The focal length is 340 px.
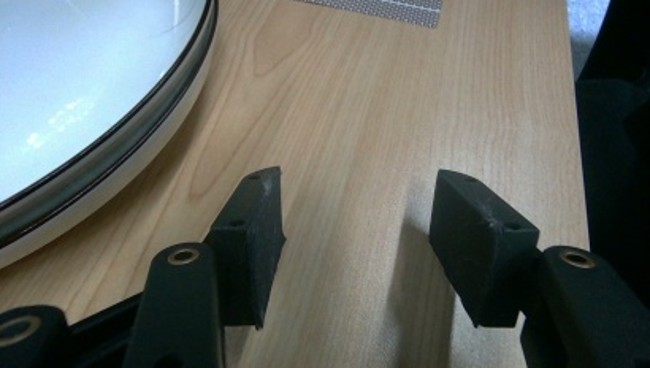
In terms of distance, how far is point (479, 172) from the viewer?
0.396ft

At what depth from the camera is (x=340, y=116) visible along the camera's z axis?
0.13 metres

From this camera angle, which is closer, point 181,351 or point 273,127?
point 181,351

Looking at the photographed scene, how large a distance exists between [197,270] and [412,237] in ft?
0.22

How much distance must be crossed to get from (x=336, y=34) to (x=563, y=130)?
0.333 ft

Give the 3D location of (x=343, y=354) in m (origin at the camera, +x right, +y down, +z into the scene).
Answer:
(0.005, 0.045, 0.091)

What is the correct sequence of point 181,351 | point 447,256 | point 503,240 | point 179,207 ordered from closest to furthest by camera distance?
1. point 181,351
2. point 503,240
3. point 447,256
4. point 179,207

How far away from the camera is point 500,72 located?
14.6 centimetres

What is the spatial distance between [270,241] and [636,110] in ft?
0.86

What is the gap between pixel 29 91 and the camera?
12.2 centimetres

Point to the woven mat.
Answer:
[363,3]

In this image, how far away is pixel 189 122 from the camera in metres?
0.13

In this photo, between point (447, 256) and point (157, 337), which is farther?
point (447, 256)

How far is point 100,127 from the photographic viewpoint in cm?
11.3

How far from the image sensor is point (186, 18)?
0.12 m

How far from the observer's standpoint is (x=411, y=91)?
0.14 meters

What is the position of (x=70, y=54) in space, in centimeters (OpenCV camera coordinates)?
(-9.8, -5.0, 13.1)

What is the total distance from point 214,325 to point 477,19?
174 millimetres
